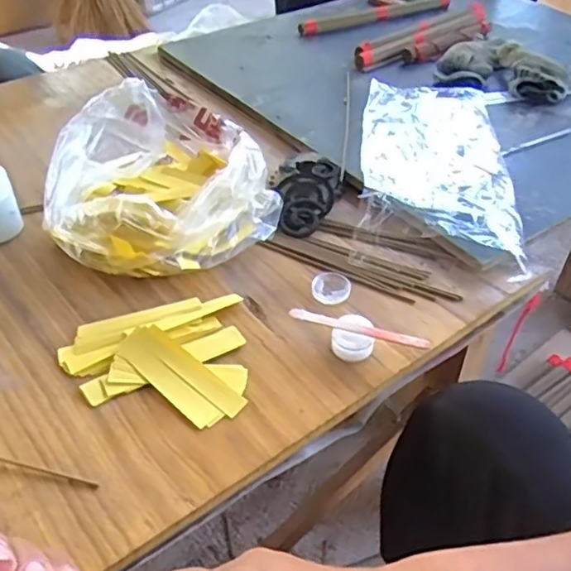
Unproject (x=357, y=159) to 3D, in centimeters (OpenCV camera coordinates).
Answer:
(8.2, -14.3, 68.4)

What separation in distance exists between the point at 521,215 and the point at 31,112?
26.08 inches

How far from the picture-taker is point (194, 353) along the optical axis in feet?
1.718

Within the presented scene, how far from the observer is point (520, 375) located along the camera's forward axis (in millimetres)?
1051

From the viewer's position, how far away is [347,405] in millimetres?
494

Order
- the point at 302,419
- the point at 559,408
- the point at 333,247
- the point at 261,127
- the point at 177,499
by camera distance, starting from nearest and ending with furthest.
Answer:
the point at 177,499 → the point at 302,419 → the point at 333,247 → the point at 261,127 → the point at 559,408

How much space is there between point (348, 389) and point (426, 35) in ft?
2.293

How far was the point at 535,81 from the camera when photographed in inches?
32.73

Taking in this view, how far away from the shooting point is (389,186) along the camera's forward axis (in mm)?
640

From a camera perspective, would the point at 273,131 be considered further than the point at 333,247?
Yes

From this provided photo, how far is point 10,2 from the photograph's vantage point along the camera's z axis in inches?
80.43

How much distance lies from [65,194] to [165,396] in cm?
25.0

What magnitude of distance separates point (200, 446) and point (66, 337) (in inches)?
6.72

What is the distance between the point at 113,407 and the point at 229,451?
103 millimetres

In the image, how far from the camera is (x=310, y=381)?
50.9 centimetres

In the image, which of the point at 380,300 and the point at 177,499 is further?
the point at 380,300

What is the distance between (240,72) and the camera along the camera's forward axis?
3.025 feet

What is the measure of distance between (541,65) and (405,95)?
20.4 centimetres

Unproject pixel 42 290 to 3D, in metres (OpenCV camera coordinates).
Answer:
(-0.235, 0.005, 0.585)

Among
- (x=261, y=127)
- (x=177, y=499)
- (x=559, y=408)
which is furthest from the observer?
(x=559, y=408)

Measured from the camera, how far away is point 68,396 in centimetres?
49.4

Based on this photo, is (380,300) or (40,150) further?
(40,150)

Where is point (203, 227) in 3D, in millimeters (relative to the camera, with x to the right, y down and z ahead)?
(-79, -55, 581)
